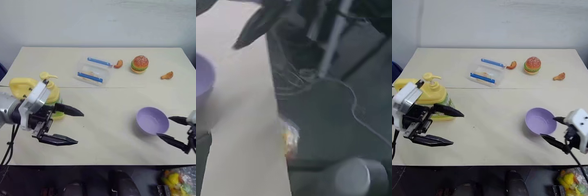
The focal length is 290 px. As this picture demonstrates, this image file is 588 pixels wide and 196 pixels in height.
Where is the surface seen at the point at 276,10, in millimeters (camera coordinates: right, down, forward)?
(-20, -98, 331)

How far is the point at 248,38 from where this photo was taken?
13.67 inches

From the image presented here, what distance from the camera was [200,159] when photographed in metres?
0.087

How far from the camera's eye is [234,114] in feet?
1.435

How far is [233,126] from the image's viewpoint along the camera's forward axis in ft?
1.366

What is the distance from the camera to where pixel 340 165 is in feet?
1.697

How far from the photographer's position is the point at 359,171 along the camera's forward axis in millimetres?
489

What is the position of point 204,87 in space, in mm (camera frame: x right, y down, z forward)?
(-136, -15, 433)

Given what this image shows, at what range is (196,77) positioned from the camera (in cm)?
43.9

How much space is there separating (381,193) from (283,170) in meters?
0.203

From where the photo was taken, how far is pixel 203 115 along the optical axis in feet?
1.381

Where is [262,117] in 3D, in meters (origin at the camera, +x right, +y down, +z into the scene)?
(-0.050, 0.032, 0.445)

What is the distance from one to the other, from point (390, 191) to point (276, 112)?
0.785 ft

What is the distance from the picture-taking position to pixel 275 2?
32.8cm
